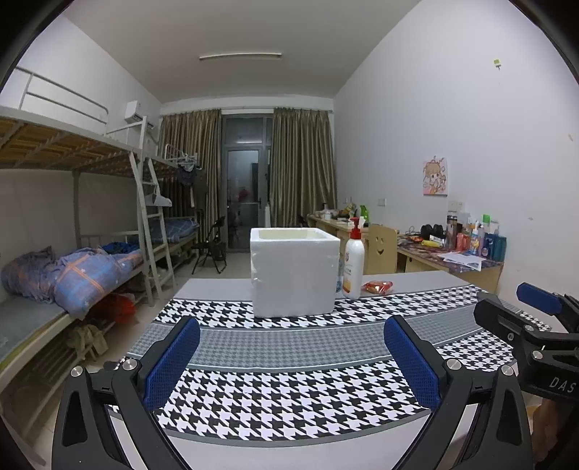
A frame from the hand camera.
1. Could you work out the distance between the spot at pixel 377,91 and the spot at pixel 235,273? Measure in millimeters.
Close to 3065 millimeters.
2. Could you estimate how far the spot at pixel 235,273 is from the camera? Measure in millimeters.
2990 millimeters, roughly.
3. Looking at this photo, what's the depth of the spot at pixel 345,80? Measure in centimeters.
288.7 centimeters, roughly.
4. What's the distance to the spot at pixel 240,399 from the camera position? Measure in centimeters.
22.8 centimeters from the camera.
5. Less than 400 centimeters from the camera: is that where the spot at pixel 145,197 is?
yes
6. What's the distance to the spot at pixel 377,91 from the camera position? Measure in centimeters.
About 206.0 centimeters from the camera.
